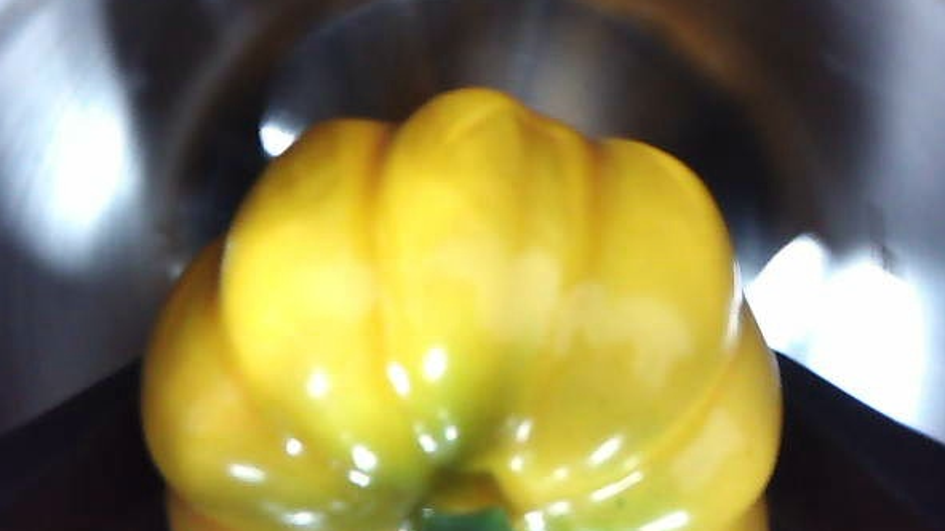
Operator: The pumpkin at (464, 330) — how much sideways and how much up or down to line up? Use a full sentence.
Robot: Relative to where the gripper currently aims, the pumpkin at (464, 330) lies 0.1 centimetres to the left and 3.3 centimetres up.
